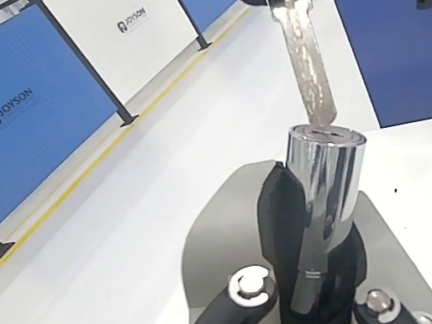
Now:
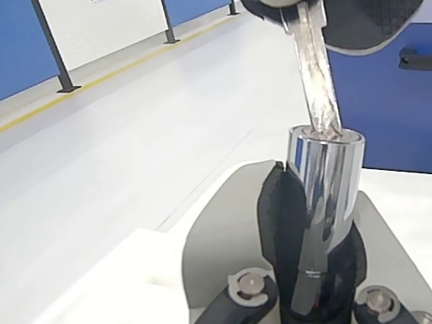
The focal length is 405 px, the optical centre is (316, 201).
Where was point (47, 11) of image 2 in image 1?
[89, 55]
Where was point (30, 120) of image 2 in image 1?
[106, 158]
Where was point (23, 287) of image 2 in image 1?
[140, 306]
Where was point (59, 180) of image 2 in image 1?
[143, 205]
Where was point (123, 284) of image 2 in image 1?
hidden
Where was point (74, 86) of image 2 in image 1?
[133, 116]
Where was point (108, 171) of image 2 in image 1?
[182, 185]
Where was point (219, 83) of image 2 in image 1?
[259, 72]
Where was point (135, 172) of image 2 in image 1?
[205, 179]
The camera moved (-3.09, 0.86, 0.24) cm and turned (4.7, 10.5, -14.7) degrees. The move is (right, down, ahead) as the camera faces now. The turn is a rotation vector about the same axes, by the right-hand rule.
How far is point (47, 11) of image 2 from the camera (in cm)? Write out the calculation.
In image 1: (89, 55)
Lens distortion: too large to triangulate
Depth by eye ≈ 313.8 cm
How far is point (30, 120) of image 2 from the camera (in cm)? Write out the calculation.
In image 1: (106, 158)
Lens distortion: too large to triangulate
Depth by eye ≈ 281.4 cm
